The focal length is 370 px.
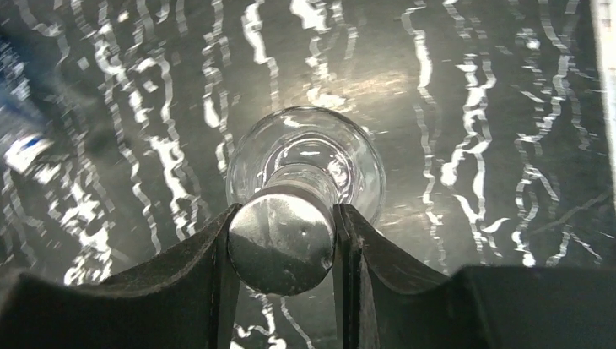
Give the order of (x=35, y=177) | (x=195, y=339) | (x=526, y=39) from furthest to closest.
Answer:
1. (x=35, y=177)
2. (x=526, y=39)
3. (x=195, y=339)

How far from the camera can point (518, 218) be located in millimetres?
332

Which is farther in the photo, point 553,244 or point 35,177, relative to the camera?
point 35,177

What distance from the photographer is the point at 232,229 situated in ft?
0.372

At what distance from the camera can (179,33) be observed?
33.4 cm

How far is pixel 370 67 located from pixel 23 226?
0.382m

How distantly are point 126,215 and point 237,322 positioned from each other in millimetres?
154

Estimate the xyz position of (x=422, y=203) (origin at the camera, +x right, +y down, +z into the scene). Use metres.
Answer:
(0.105, 0.026, 0.338)

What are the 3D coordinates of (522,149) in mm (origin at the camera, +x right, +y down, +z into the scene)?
(191, -23, 323)

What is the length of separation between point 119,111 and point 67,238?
0.143 meters

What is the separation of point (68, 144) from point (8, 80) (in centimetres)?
8.5

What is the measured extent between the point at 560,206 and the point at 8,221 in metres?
0.540

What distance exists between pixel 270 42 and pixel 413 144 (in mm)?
159

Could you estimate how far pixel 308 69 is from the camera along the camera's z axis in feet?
1.079

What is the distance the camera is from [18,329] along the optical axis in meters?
0.032

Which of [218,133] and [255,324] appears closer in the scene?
[218,133]

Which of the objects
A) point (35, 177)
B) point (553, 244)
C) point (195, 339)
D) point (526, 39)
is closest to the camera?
point (195, 339)

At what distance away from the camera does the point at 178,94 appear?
34.2cm

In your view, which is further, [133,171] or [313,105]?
[133,171]

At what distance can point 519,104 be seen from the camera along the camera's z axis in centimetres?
31.8

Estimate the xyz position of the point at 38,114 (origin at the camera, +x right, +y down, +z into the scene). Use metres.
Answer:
(-0.266, -0.059, 0.357)

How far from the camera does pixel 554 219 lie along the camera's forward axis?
33.0 cm

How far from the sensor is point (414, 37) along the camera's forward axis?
318 millimetres
